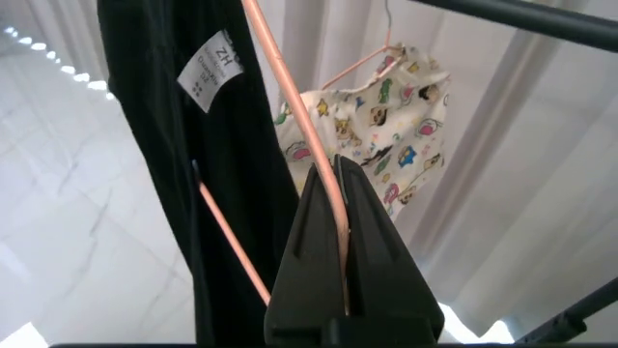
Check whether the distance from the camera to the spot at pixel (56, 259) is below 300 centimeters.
Yes
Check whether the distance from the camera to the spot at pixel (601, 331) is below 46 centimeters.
No
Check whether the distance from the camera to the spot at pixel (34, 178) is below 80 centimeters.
No
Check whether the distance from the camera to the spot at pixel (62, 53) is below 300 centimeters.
Yes
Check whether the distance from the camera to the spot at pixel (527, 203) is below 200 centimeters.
Yes
